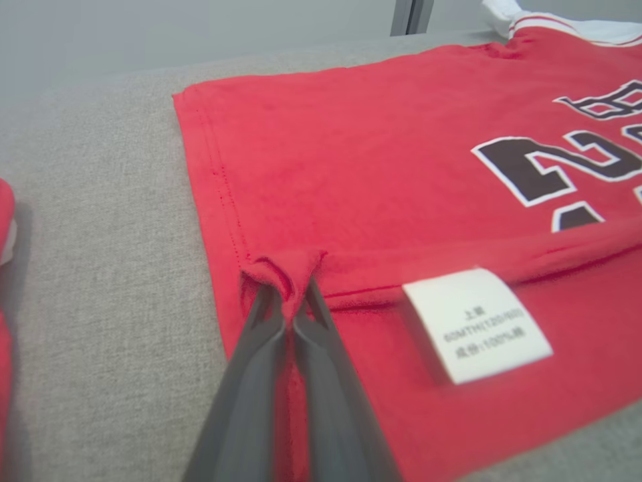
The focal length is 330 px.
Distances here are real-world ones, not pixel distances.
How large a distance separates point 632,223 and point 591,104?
0.352ft

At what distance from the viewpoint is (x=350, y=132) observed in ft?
0.603

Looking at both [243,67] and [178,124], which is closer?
[178,124]

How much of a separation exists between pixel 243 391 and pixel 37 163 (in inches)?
8.26

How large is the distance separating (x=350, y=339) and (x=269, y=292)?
1.48 inches

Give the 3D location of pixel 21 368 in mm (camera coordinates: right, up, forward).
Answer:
(-109, -46, 105)

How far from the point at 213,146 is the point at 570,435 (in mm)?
190

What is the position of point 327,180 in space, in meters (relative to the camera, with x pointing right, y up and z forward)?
(0.003, 0.030, 0.163)

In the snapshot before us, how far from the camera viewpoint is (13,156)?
0.188 m

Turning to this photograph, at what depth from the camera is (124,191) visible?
16.1 centimetres

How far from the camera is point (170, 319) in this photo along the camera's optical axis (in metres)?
0.118

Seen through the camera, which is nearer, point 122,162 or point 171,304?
point 171,304

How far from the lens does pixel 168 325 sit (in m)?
0.117

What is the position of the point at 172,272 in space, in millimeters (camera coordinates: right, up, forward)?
(-62, -13, 131)

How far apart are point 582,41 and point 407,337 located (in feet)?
0.908

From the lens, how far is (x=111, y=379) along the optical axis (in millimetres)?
105

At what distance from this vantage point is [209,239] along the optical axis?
0.448 ft

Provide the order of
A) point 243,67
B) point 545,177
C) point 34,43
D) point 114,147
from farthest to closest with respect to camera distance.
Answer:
point 34,43 → point 243,67 → point 114,147 → point 545,177

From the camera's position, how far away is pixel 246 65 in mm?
259

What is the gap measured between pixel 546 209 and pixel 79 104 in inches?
11.94

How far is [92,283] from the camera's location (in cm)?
12.7

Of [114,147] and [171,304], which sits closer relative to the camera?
[171,304]

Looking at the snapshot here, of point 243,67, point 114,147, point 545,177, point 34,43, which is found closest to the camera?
point 545,177
